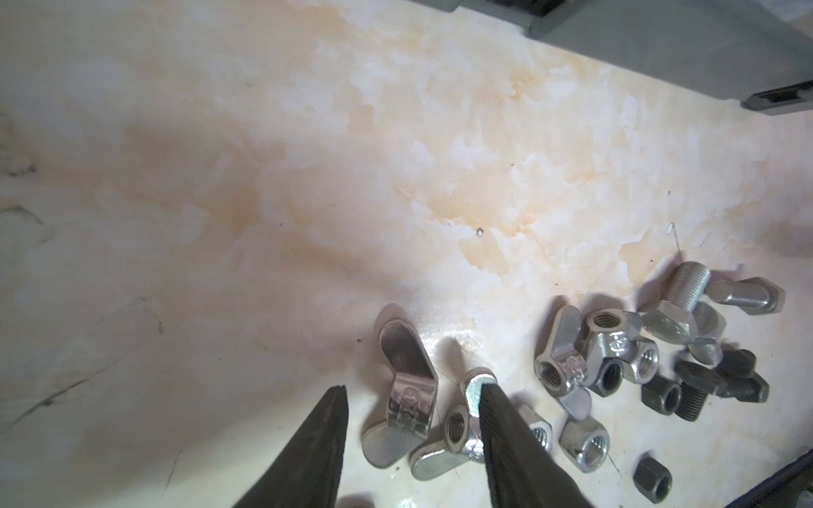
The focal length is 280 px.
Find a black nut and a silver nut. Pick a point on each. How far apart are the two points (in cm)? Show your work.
Black nut: at (662, 390), depth ≈ 18.0 cm
Silver nut: at (585, 438), depth ≈ 15.4 cm
Difference in the image plane ≈ 6.5 cm
Depth difference = 18.0 - 15.4 = 2.6 cm
Total distance = sqrt(difference in the image plane^2 + depth difference^2) = sqrt(6.5^2 + 2.6^2) = 7.0 cm
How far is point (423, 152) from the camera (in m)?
0.112
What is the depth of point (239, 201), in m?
0.091
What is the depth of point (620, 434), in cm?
18.5
